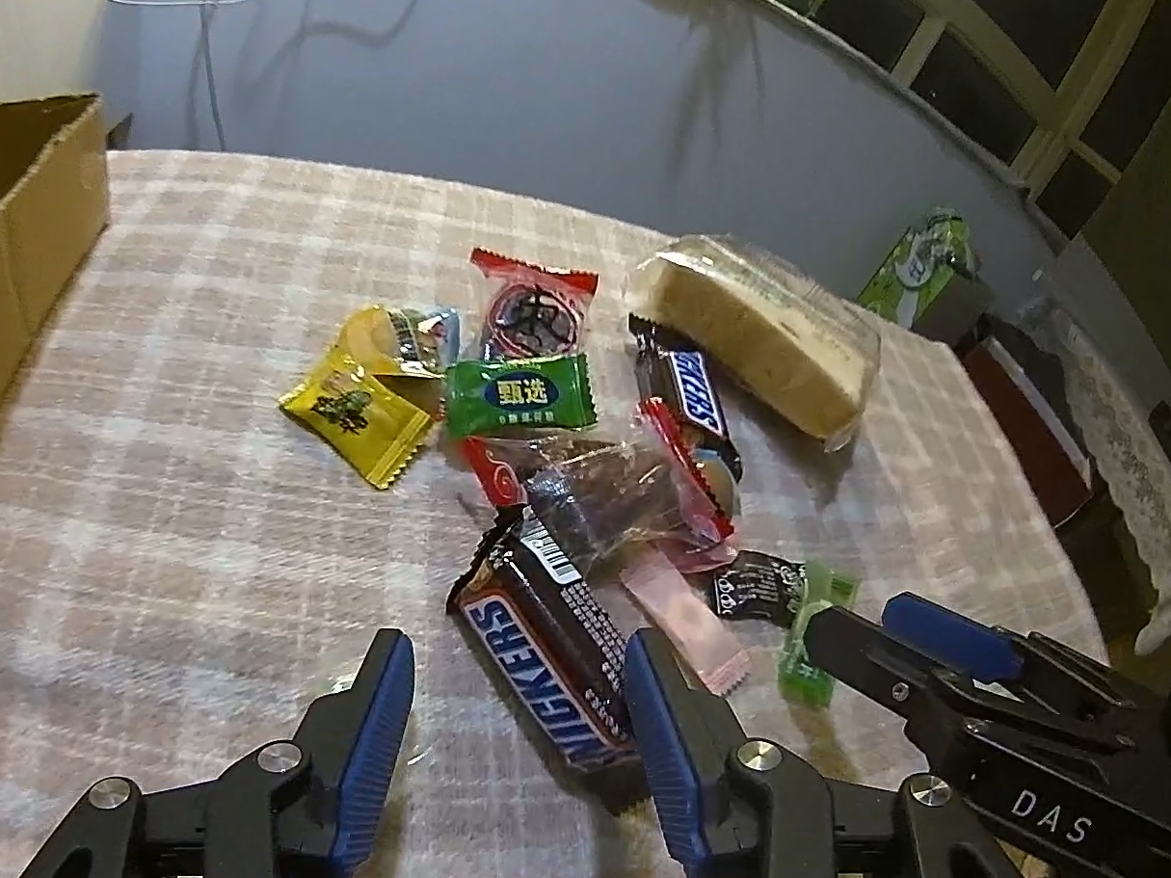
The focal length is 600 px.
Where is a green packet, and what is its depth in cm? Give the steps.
Location: (491, 396)
Opposite edges: (446, 400), (590, 389)
Apparent size = sqrt((590 - 446)^2 + (400 - 389)^2) = 144 px
Real size ≈ 4.6 cm
Depth = focal length * real size / apparent size = 600 * 4.6 / 144 = 19.2 cm
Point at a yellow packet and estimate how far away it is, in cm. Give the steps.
Location: (373, 427)
Opposite edges: (332, 446), (383, 385)
Apparent size = sqrt((383 - 332)^2 + (446 - 385)^2) = 80 px
Real size ≈ 2.5 cm
Depth = focal length * real size / apparent size = 600 * 2.5 / 80 = 18.8 cm
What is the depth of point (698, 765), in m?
0.077
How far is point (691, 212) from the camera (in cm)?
74.6
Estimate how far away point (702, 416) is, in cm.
21.2
